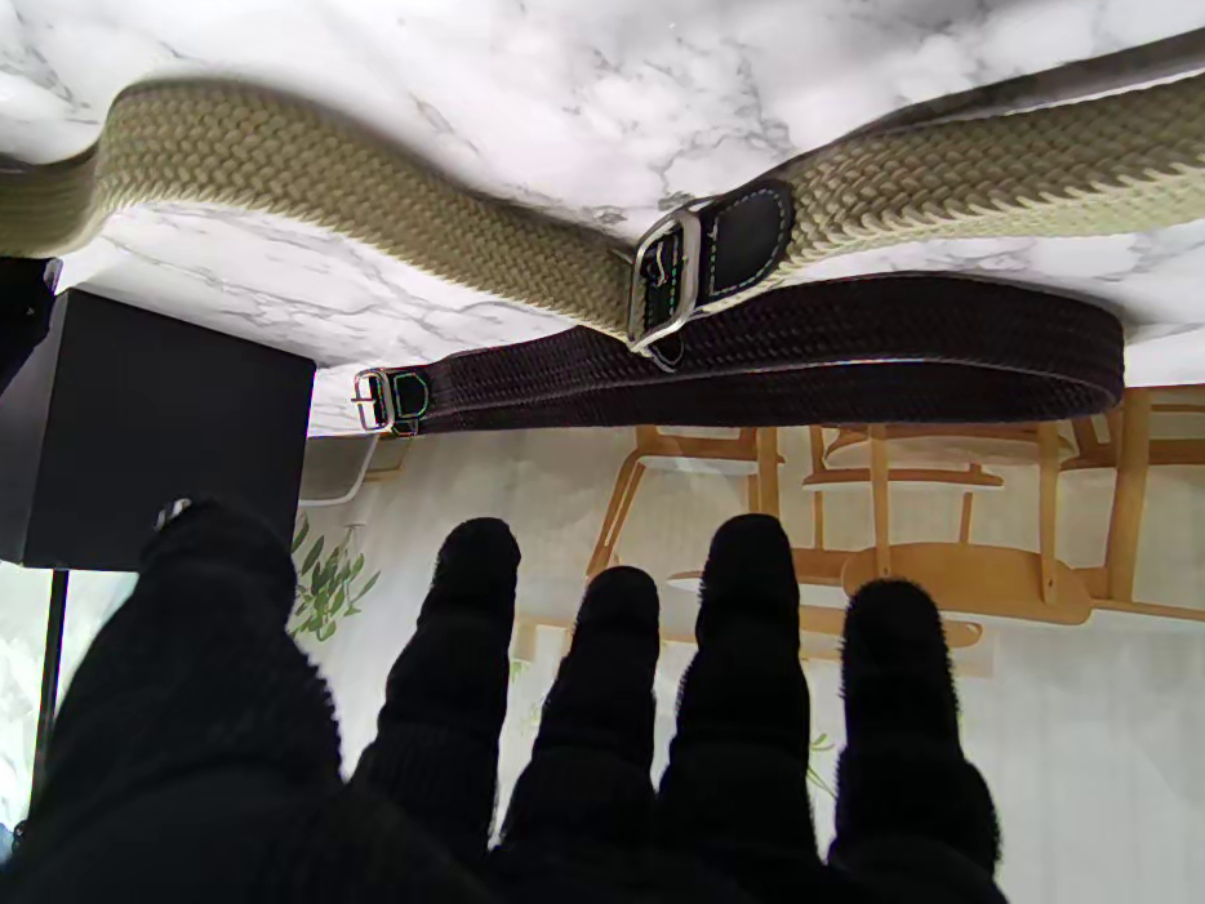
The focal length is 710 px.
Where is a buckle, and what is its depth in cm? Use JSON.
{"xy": [671, 244], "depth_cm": 23.7}
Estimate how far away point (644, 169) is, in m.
0.21
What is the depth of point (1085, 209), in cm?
16.1
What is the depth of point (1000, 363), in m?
0.26
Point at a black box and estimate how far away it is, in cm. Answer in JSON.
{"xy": [150, 415], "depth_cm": 39.9}
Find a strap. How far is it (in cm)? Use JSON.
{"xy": [924, 347], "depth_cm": 26.0}
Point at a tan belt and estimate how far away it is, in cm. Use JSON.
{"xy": [1194, 147], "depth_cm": 14.4}
